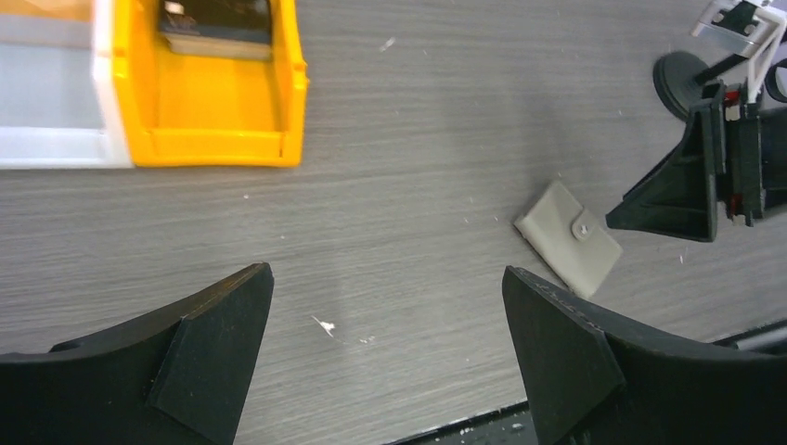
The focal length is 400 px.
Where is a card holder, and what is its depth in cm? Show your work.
Location: (569, 236)
Endpoints: (534, 204), (606, 276)
Apparent size = √((606 − 534)² + (276 − 204)²) = 102 px
Real size ≈ 11.0 cm
Depth = focal length × real size ÷ apparent size = 400 × 11.0 ÷ 102 = 43.1 cm
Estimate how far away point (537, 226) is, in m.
0.407
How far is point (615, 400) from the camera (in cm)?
7.5
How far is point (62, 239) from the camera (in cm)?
28.8
